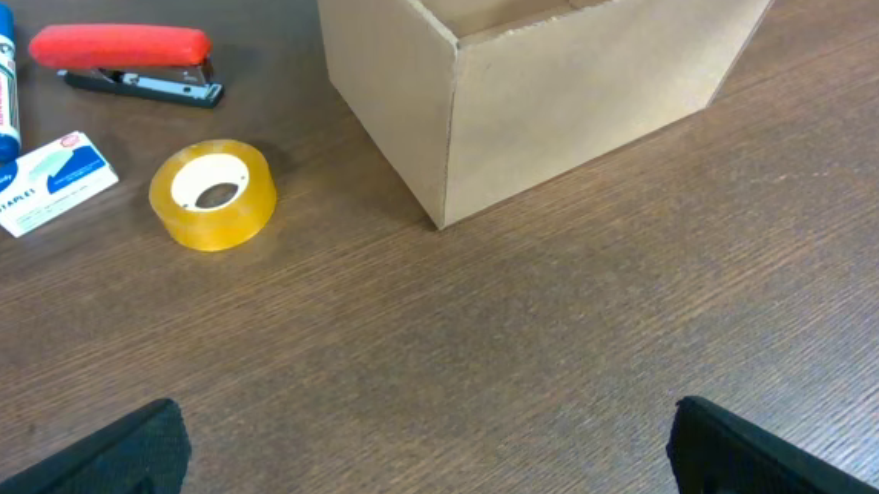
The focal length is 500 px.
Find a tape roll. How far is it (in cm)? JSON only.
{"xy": [200, 180], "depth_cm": 24.7}
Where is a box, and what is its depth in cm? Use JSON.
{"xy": [60, 175], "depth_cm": 23.7}
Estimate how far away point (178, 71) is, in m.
0.303
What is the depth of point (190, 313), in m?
0.217
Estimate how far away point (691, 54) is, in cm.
24.6
